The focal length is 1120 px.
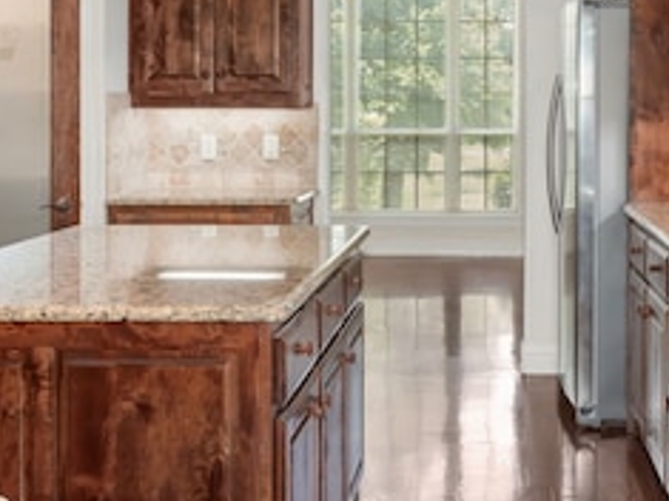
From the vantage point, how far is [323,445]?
293 cm

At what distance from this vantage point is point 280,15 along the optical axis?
5.21 m

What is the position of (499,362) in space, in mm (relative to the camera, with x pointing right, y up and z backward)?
(860, -576, -5811)

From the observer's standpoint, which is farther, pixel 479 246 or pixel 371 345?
pixel 479 246

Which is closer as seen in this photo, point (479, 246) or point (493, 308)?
point (493, 308)

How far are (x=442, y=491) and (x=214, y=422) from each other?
1789 mm

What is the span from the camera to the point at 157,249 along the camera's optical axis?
3.25 metres

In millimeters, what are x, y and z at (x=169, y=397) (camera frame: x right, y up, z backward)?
(-327, -291, -2393)

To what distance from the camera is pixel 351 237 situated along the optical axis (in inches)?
135

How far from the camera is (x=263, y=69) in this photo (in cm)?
524

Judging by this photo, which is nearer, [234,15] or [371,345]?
[234,15]

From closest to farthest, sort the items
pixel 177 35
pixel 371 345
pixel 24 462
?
pixel 24 462, pixel 177 35, pixel 371 345

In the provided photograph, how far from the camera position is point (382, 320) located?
7.02 metres

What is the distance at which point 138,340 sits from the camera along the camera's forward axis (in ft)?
7.81

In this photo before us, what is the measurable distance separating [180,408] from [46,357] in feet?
0.95

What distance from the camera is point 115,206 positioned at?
5115 millimetres

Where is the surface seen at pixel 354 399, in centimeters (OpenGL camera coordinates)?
(7, -44, -346)

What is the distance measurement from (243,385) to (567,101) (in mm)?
2623

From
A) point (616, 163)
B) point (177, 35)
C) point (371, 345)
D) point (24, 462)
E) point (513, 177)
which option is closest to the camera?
point (24, 462)

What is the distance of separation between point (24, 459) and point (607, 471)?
2.39 m

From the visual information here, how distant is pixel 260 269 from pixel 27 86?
247 cm

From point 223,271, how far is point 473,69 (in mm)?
6950
